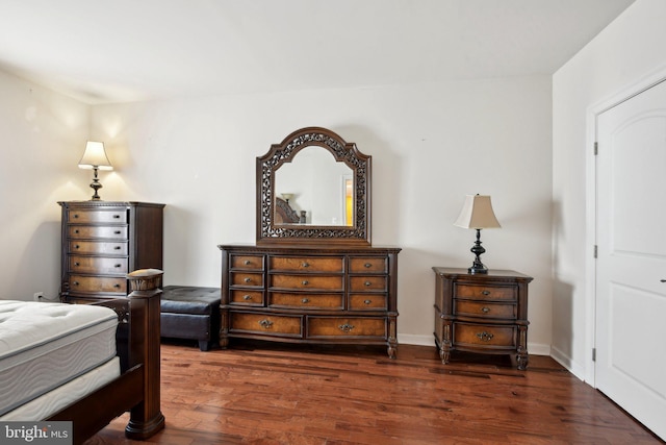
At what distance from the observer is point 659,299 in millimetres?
1813

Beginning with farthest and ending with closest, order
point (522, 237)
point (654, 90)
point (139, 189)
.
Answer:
point (139, 189), point (522, 237), point (654, 90)

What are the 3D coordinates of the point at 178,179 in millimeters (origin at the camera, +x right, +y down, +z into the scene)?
(-1778, -491, 3643)

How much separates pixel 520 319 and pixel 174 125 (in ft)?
13.2

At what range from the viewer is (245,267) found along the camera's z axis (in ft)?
9.85

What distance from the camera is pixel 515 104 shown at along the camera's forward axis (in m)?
3.04

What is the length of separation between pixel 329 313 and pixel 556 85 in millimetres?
2953

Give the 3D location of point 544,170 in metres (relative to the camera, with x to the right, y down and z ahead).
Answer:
(2.00, -0.49, 2.99)

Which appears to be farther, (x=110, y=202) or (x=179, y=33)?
(x=110, y=202)

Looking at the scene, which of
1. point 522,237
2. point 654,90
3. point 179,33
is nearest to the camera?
point 654,90

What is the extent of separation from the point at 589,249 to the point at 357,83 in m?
2.48

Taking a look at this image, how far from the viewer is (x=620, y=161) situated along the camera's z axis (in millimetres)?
2121

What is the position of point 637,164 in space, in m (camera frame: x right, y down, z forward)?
(1.91, -0.37, 1.98)

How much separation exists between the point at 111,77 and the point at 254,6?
78.4 inches

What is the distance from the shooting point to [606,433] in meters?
1.82

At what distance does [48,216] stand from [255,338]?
268 cm

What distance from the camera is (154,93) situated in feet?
11.5

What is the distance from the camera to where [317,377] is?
2.44 m

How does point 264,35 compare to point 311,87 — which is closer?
point 264,35

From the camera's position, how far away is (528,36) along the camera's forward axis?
238cm

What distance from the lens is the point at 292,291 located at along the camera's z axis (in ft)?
9.56

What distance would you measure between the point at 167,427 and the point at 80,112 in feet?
12.3

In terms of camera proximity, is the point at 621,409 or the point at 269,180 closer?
the point at 621,409
